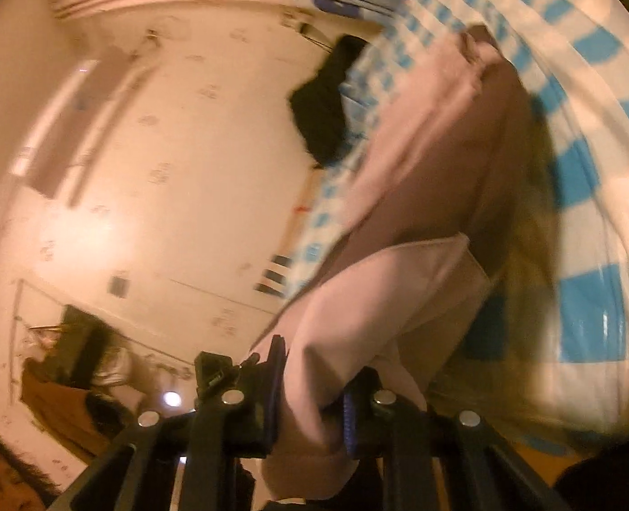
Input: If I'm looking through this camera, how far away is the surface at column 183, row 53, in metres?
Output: 1.256 meters
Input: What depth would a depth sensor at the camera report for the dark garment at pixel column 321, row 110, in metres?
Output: 1.043 meters
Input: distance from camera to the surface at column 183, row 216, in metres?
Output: 1.138 meters
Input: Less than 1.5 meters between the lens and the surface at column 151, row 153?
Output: yes
